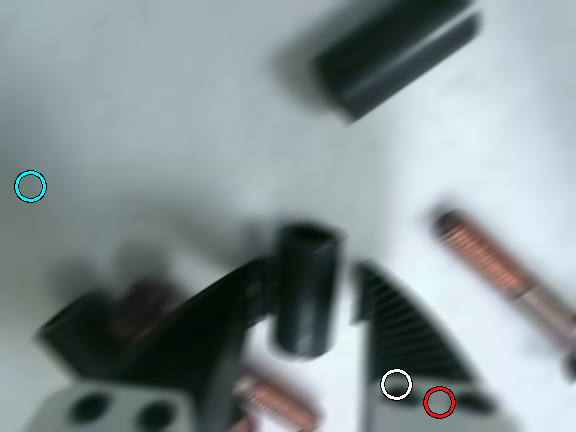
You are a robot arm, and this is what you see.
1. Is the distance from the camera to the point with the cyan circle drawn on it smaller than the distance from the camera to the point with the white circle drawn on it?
nope
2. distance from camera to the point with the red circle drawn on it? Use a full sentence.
From where the picture was taken, the point with the red circle drawn on it is about 0.072 m away.
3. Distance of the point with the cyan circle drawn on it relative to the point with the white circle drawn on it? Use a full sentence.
The actual distance between the point with the white circle drawn on it and the point with the cyan circle drawn on it is close to 0.097 m.
